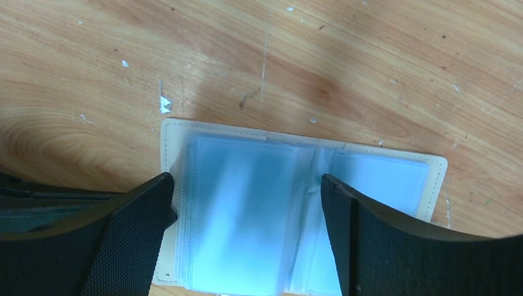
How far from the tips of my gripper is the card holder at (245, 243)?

Approximately 4.1 centimeters

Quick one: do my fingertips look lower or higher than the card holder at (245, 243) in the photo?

Higher

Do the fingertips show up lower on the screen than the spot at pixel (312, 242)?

No

